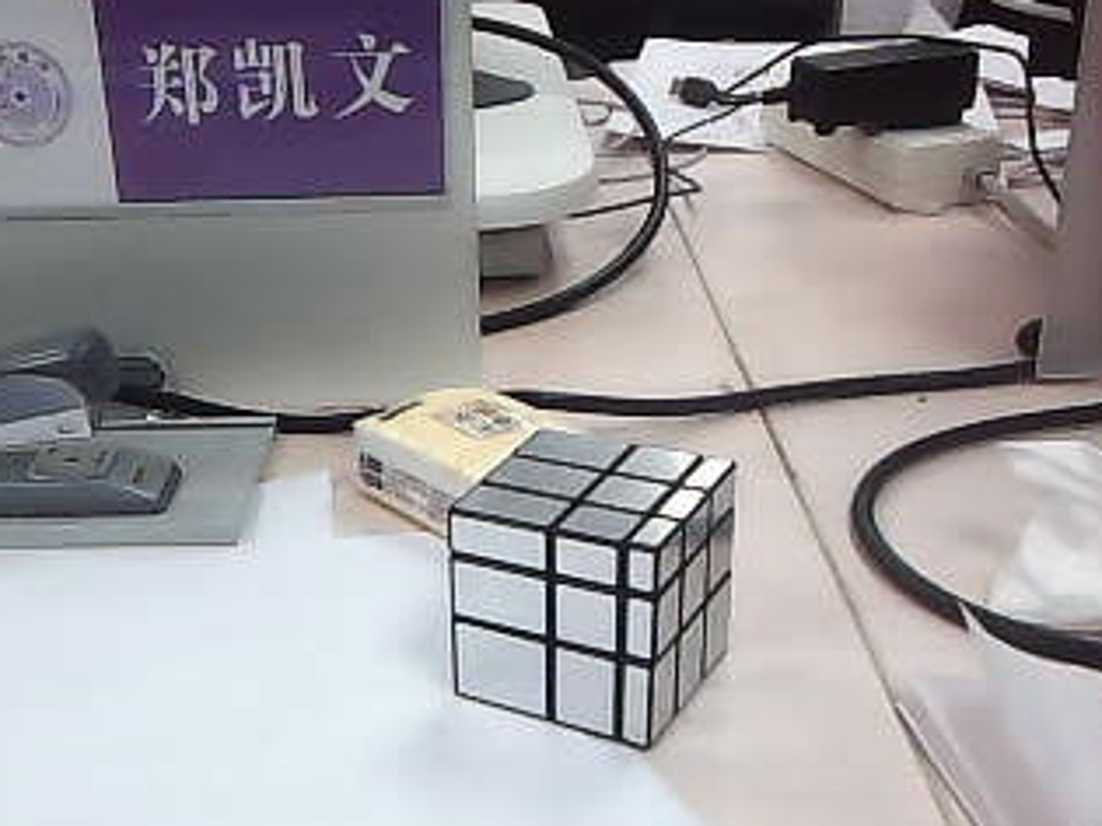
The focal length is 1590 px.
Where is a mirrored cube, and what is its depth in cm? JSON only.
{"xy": [589, 554], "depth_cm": 38.8}
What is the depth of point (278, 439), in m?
0.59
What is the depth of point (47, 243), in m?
0.59
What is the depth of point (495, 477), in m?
0.42
